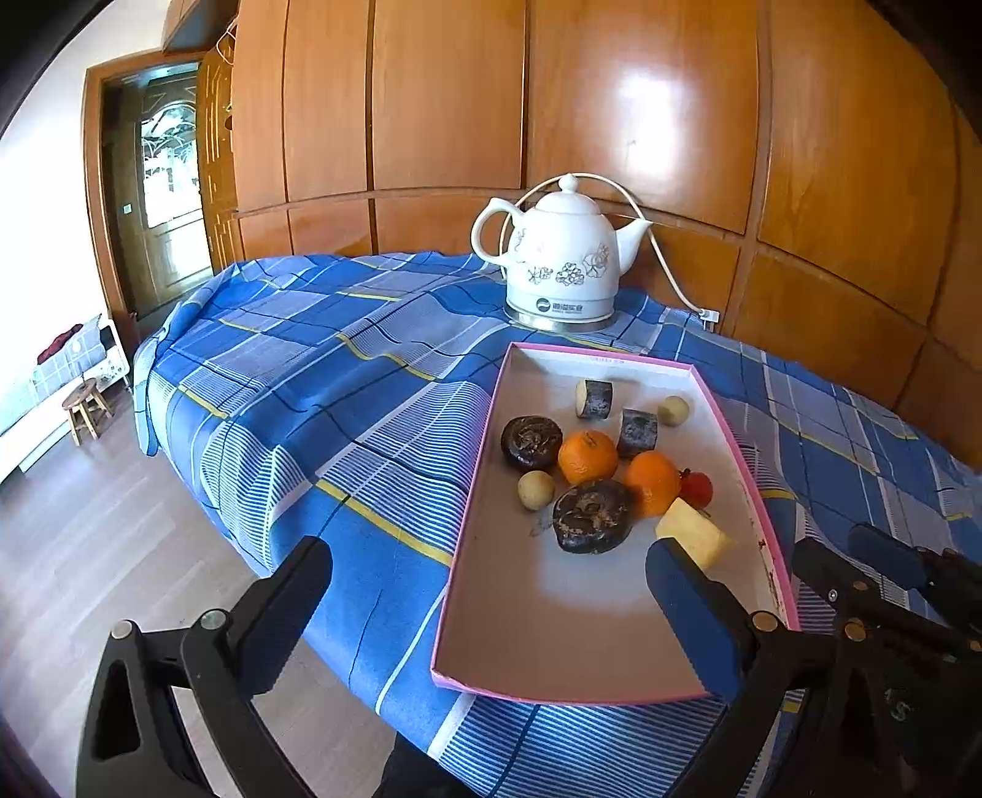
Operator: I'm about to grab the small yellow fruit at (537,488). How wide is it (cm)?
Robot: about 2.3 centimeters
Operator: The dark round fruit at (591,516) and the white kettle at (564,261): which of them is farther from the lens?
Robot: the white kettle
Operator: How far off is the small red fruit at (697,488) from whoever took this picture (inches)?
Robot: about 8.6 inches
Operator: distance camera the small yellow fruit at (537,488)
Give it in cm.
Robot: about 22.4 centimeters
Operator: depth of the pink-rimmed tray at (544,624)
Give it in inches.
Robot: about 6.8 inches
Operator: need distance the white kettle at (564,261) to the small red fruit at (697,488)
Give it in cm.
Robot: about 30.2 centimeters
